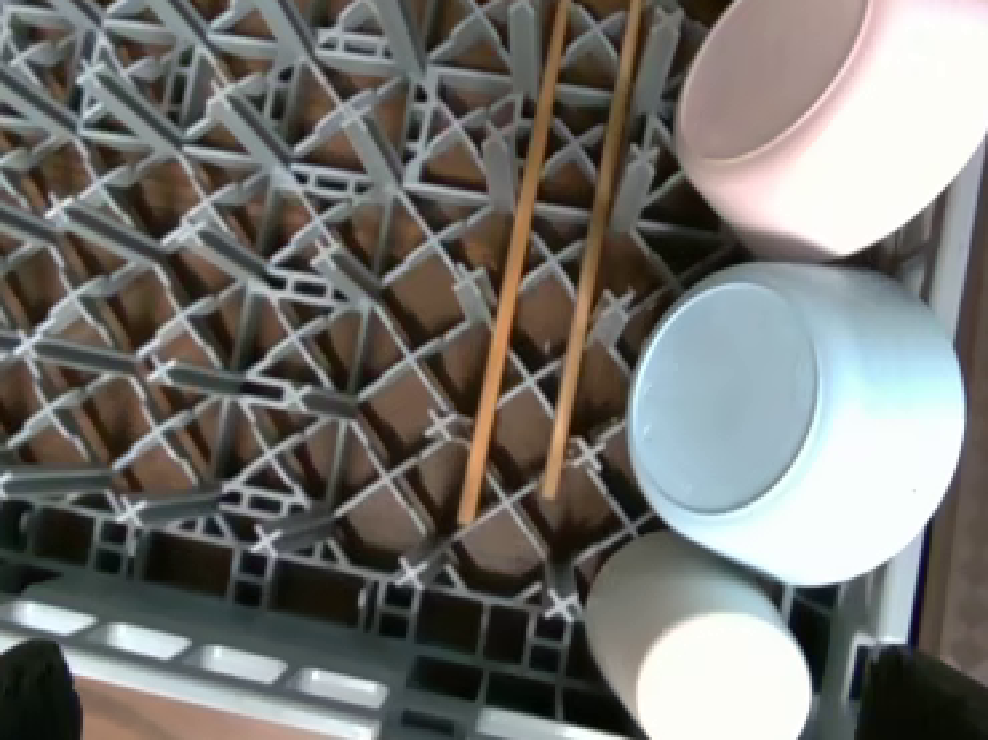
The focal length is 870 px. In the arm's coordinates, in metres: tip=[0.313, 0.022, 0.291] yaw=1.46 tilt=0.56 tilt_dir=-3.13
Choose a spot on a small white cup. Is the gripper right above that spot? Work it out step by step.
Small white cup: at (703, 669)
Going straight down, the gripper lands at: (504, 532)
Offset right in the picture ≈ 0.068 m
Offset up in the picture ≈ -0.038 m
Picture right, in the arm's axes = (cos(yaw), sin(yaw)) = (cos(1.46), sin(1.46)) = (0.111, 0.994)
Picture up, in the arm's axes = (-sin(yaw), cos(yaw)) = (-0.994, 0.111)
Move = offset right × picture right + offset up × picture up = 0.068 × (0.111, 0.994) + (-0.038) × (-0.994, 0.111) = (0.045, 0.063) m
Target = tip + move = (0.313, 0.022) + (0.045, 0.063) = (0.358, 0.085) m
Length of the move = √(0.045² + 0.063²) = 0.077 m
Lined up (within 0.02 m)? 0.077 ≥ 0.02, so no
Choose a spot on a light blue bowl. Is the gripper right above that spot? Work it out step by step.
Light blue bowl: at (799, 420)
Going straight down, the gripper lands at: (504, 532)
Offset right in the picture ≈ 0.095 m
Offset up in the picture ≈ 0.043 m
Picture right, in the arm's axes = (cos(yaw), sin(yaw)) = (cos(1.46), sin(1.46)) = (0.111, 0.994)
Picture up, in the arm's axes = (-sin(yaw), cos(yaw)) = (-0.994, 0.111)
Move = offset right × picture right + offset up × picture up = 0.095 × (0.111, 0.994) + 0.043 × (-0.994, 0.111) = (-0.032, 0.099) m
Target = tip + move = (0.313, 0.022) + (-0.032, 0.099) = (0.281, 0.121) m
Length of the move = √((-0.032)² + 0.099²) = 0.104 m
Lined up (within 0.02 m)? 0.104 ≥ 0.02, so no
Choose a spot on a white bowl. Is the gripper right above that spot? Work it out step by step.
White bowl: at (845, 89)
Going straight down, the gripper lands at: (504, 532)
Offset right in the picture ≈ 0.111 m
Offset up in the picture ≈ 0.146 m
Picture right, in the arm's axes = (cos(yaw), sin(yaw)) = (cos(1.46), sin(1.46)) = (0.111, 0.994)
Picture up, in the arm's axes = (-sin(yaw), cos(yaw)) = (-0.994, 0.111)
Move = offset right × picture right + offset up × picture up = 0.111 × (0.111, 0.994) + 0.146 × (-0.994, 0.111) = (-0.133, 0.127) m
Target = tip + move = (0.313, 0.022) + (-0.133, 0.127) = (0.180, 0.149) m
Length of the move = √((-0.133)² + 0.127²) = 0.184 m
Lined up (within 0.02 m)? 0.184 ≥ 0.02, so no
